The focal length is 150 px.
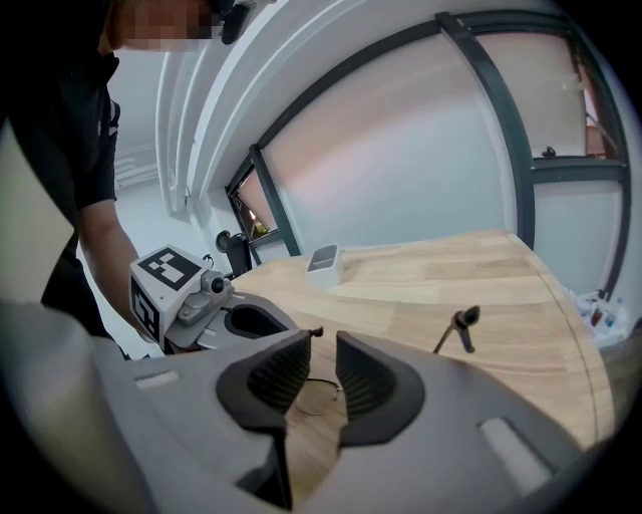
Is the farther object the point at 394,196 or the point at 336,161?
the point at 336,161

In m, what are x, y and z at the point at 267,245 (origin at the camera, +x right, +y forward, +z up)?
(-0.731, 1.911, 0.145)

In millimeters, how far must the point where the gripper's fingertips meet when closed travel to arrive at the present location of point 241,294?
124

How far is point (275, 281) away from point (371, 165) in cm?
86.7

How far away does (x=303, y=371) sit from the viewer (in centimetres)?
9.6

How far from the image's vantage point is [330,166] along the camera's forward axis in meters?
0.978

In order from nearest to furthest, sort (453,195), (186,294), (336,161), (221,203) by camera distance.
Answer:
(186,294) < (453,195) < (336,161) < (221,203)

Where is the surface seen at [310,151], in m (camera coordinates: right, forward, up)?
(-0.095, 1.003, 0.797)

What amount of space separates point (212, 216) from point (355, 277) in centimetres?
227.2

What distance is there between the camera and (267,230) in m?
1.900

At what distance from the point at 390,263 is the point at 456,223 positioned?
2.167 ft

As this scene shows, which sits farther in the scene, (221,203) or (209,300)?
(221,203)

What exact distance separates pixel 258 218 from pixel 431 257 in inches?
78.32

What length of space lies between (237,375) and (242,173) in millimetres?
1986

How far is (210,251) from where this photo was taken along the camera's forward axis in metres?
2.139

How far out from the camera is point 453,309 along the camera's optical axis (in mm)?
196

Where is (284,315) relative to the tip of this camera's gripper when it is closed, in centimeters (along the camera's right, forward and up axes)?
(-3.9, 6.5, -1.8)

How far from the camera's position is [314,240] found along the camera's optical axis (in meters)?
1.396

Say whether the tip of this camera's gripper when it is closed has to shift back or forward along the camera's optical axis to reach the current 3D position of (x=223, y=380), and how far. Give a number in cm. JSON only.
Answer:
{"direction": "back", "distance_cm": 6.8}

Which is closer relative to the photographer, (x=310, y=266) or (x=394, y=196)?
(x=310, y=266)

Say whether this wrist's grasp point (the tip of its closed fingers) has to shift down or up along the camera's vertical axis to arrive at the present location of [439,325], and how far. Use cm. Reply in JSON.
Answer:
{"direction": "down", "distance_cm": 5.3}

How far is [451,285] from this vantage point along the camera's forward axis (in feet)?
0.803

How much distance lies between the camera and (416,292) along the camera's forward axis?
0.897ft

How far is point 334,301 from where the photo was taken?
35.6 centimetres

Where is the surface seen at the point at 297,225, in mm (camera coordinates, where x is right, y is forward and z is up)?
(-249, 1441, 304)

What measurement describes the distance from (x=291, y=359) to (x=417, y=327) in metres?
0.211

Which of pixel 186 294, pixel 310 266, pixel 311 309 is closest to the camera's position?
pixel 186 294
